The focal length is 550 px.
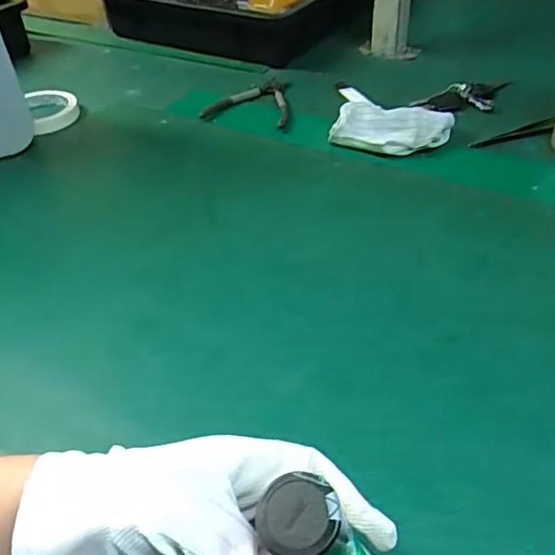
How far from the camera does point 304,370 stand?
38.7cm

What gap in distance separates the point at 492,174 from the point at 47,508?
495 millimetres

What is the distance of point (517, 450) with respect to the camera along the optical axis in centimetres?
33.7

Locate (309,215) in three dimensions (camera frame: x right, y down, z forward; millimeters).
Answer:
(30, -59, 513)

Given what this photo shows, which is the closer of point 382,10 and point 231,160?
point 231,160

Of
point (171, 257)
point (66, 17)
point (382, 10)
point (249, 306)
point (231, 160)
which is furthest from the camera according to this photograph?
point (66, 17)

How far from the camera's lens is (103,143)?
640 millimetres

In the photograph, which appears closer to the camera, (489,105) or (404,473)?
(404,473)

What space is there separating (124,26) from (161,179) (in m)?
0.419

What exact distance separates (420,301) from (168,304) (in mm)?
201

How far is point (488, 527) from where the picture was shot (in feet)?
0.987

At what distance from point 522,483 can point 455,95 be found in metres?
0.504

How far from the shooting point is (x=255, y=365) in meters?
0.393

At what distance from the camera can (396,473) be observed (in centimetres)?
32.9

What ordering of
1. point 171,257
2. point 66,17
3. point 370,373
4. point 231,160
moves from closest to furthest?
point 370,373
point 171,257
point 231,160
point 66,17

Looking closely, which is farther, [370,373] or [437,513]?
[370,373]

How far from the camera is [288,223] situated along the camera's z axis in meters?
0.507

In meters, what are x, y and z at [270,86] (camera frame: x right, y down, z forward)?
(-0.010, -0.251, 0.719)

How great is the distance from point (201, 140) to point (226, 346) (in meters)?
0.308

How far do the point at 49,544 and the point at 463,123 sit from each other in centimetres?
60.1

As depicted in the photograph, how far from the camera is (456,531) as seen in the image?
300mm

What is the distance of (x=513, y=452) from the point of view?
0.335m

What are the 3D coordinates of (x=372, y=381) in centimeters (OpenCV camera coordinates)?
(6.6, 7.3, 38.1)
